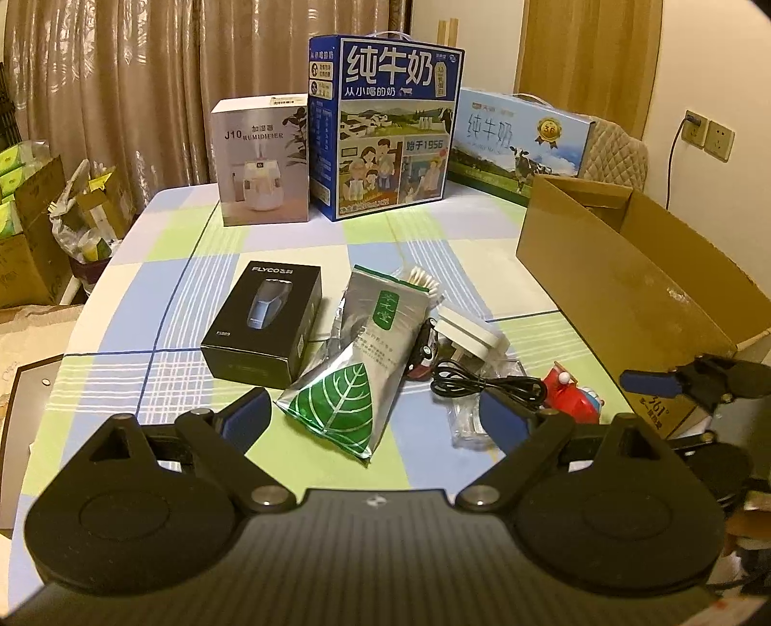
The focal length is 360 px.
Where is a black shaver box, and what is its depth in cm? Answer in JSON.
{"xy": [264, 324], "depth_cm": 29.3}
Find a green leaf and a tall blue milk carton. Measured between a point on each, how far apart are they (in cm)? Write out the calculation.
Green leaf: pixel (359, 373), depth ≈ 27.1 cm
Tall blue milk carton: pixel (385, 125), depth ≈ 47.8 cm
Difference in the image plane ≈ 31.4 cm
Depth difference = 47.8 - 27.1 = 20.7 cm
Total distance = √(difference in the image plane² + depth difference²) = √(31.4² + 20.7²) = 37.6 cm
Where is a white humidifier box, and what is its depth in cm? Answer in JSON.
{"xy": [262, 165], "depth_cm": 45.9}
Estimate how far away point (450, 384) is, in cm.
27.5
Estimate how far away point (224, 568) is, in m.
0.039
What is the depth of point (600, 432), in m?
0.080
